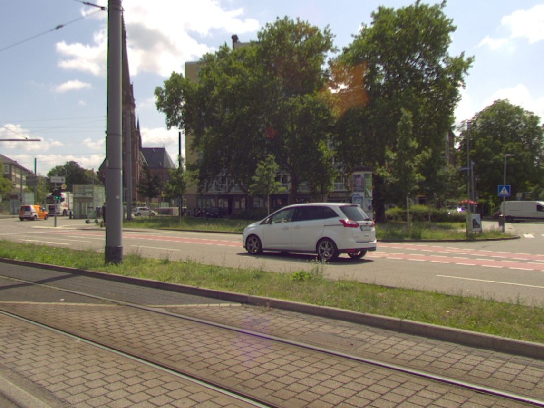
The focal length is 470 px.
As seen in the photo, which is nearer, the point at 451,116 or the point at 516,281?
the point at 516,281

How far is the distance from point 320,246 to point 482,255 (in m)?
7.01

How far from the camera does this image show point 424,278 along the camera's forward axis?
10.6 meters

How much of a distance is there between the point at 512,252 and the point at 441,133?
23.8 m

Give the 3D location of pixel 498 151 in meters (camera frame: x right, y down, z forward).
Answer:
(31.31, -7.12, 67.77)

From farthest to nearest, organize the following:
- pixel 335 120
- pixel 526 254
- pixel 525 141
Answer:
pixel 525 141 > pixel 335 120 > pixel 526 254

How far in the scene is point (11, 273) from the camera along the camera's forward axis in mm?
11007

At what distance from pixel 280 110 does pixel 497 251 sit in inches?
1187

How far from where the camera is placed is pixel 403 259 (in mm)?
15270

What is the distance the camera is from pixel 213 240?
24030mm

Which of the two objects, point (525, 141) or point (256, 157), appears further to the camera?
point (525, 141)

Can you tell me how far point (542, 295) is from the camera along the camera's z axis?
870 centimetres

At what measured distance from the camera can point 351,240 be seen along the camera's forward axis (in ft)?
42.2

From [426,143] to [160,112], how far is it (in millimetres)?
28831

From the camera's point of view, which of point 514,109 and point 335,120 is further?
point 514,109

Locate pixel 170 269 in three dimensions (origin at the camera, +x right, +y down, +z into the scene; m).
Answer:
(-2.34, 1.47, 10.76)

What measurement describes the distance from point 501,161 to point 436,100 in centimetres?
3087

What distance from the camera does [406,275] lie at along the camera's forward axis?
438 inches

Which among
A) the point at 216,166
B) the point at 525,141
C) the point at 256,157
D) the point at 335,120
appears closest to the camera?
the point at 335,120

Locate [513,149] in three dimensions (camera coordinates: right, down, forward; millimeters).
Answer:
(32699, -7282, 66503)

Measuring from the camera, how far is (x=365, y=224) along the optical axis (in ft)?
41.8

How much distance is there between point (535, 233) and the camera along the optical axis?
1298 inches

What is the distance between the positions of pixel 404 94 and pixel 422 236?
16.2 meters
